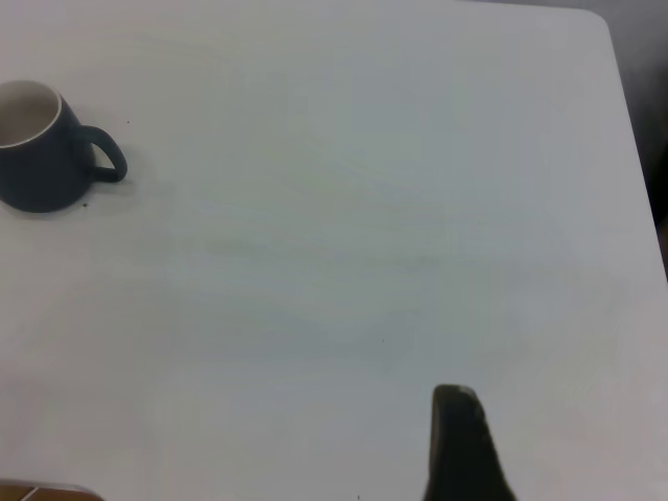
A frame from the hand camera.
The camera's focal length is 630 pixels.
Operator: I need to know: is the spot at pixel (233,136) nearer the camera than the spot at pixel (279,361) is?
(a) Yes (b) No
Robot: (b) No
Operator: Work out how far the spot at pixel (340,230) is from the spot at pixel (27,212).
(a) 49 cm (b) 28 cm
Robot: (b) 28 cm
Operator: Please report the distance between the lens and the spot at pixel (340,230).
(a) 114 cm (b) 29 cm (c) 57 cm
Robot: (c) 57 cm
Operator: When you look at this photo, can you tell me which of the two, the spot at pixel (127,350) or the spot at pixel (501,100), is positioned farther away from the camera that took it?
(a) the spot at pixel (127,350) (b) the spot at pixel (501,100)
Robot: (b) the spot at pixel (501,100)
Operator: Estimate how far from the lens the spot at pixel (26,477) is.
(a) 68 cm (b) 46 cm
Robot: (b) 46 cm
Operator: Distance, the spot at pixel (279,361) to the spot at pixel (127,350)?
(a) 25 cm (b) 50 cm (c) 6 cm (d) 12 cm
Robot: (d) 12 cm
